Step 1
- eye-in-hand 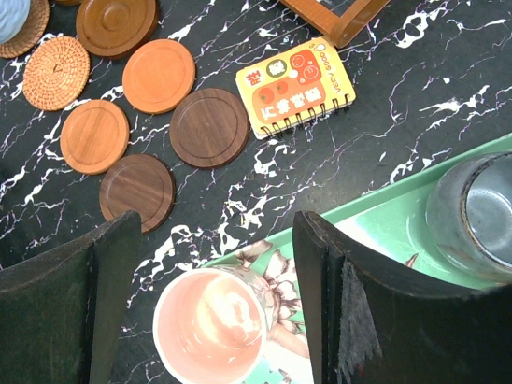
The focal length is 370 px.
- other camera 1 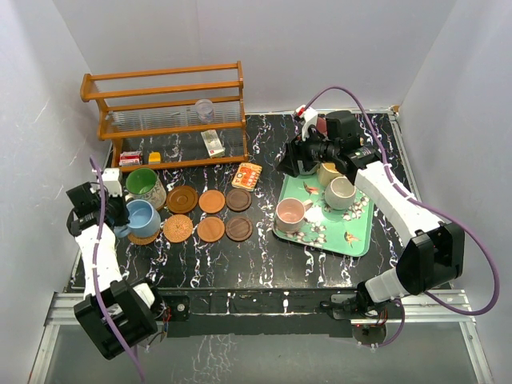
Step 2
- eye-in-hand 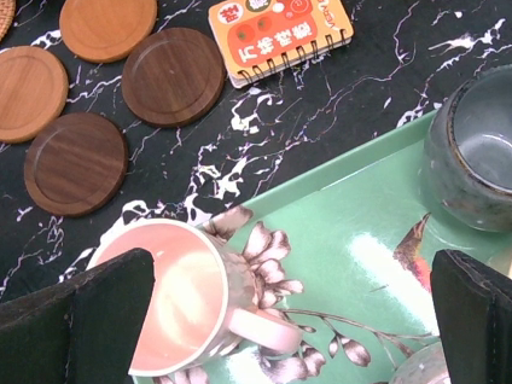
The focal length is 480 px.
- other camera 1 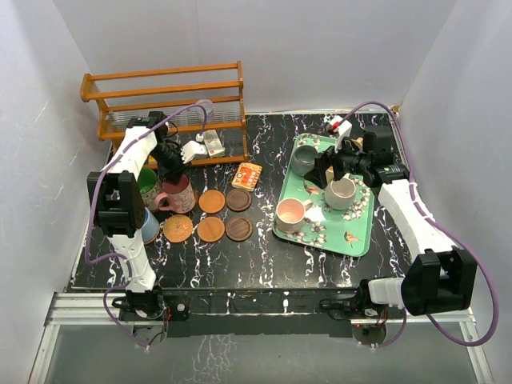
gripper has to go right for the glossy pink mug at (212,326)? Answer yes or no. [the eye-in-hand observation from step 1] no
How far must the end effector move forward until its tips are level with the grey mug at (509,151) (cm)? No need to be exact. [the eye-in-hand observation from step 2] 16 cm
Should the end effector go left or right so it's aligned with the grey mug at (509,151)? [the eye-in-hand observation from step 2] right
